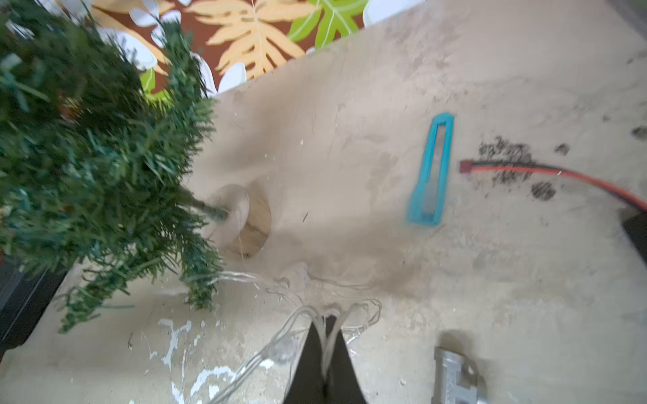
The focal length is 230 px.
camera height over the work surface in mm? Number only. 262
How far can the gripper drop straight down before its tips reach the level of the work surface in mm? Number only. 162
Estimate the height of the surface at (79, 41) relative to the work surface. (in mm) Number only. 245
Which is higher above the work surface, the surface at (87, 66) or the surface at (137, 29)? surface at (87, 66)
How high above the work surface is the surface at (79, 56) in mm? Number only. 241
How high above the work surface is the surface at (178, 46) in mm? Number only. 210
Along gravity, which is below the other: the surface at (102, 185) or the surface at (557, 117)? surface at (557, 117)
